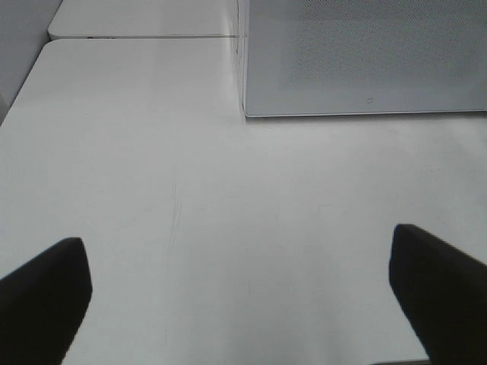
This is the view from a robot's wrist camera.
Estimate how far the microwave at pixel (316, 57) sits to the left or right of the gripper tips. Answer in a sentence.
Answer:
The lateral move that lines the hand up with the microwave at pixel (316, 57) is 9.9 centimetres right.
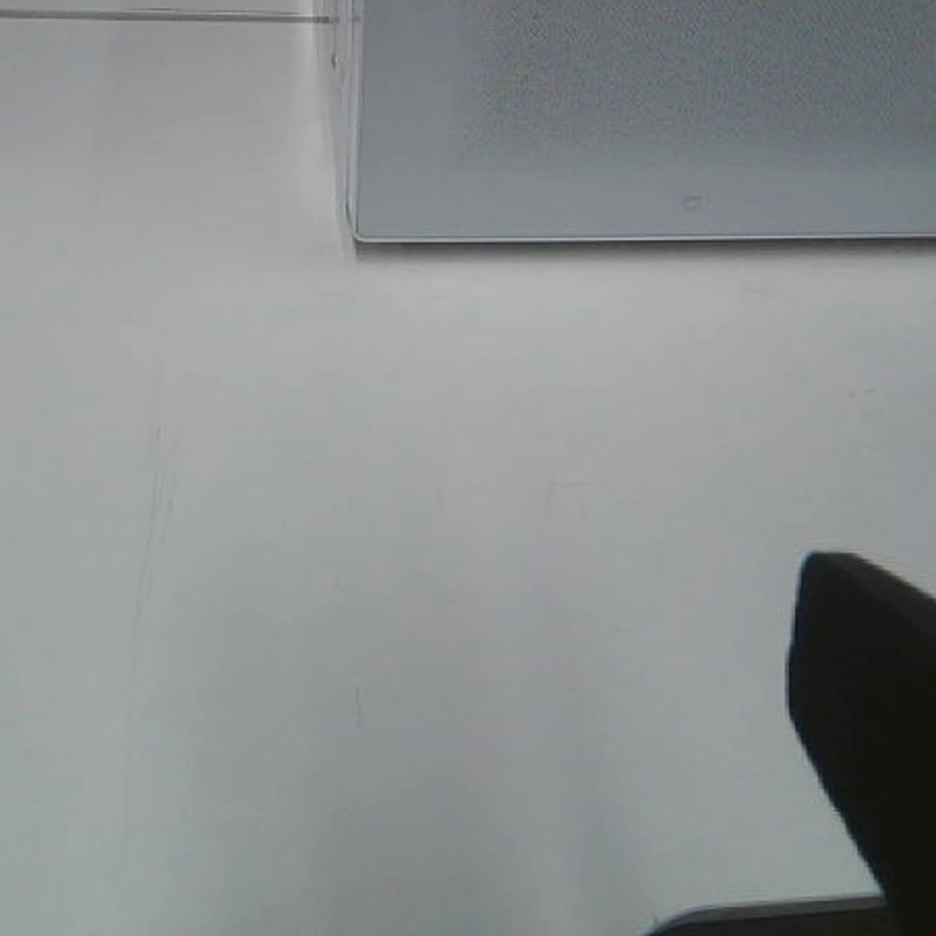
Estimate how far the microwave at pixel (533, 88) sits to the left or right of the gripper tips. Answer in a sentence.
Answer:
The lateral move that lines the hand up with the microwave at pixel (533, 88) is 7.4 centimetres right.
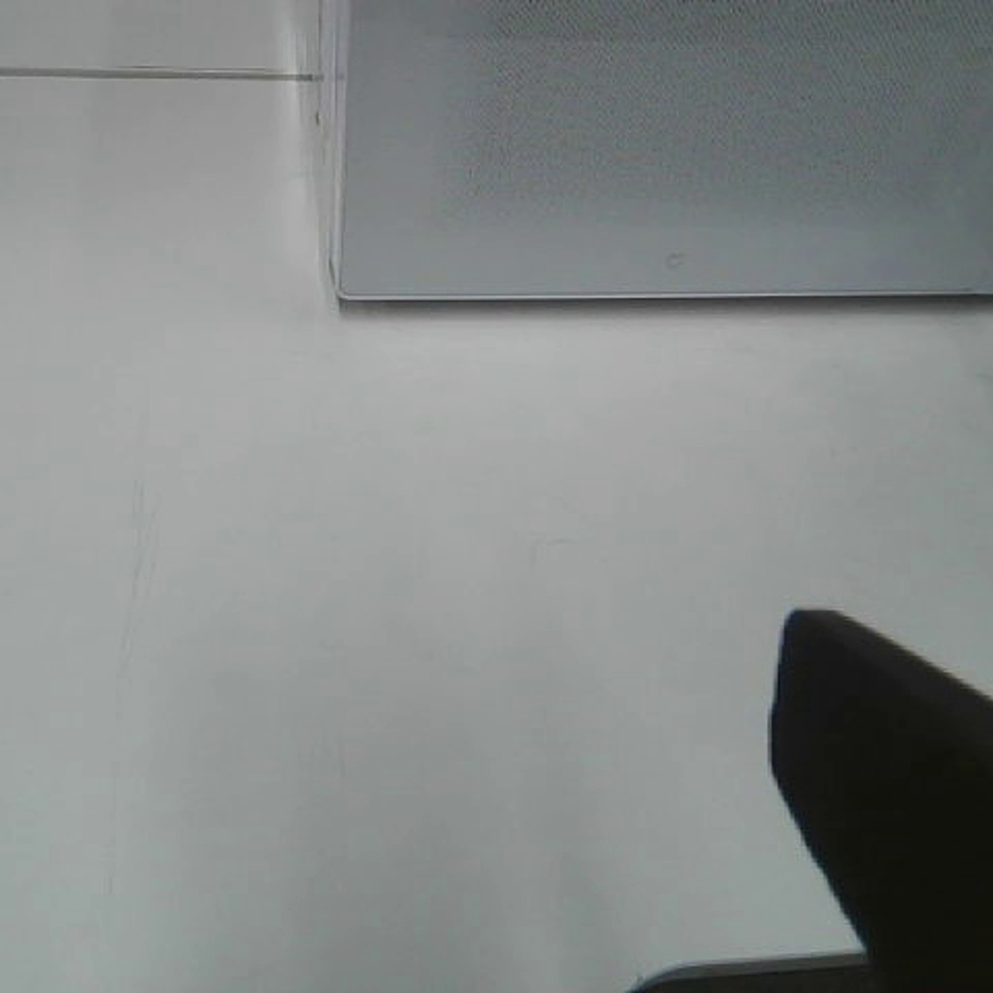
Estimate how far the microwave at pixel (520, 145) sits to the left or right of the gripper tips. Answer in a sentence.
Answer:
The lateral move that lines the hand up with the microwave at pixel (520, 145) is 7.6 centimetres right.
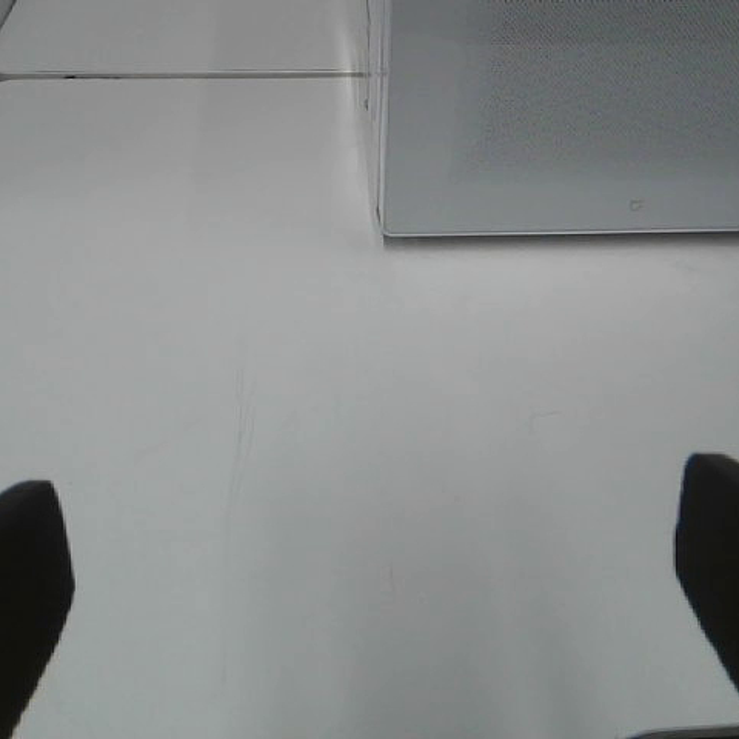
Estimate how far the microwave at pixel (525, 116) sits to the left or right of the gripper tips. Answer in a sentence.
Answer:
The lateral move that lines the hand up with the microwave at pixel (525, 116) is 9.7 centimetres right.
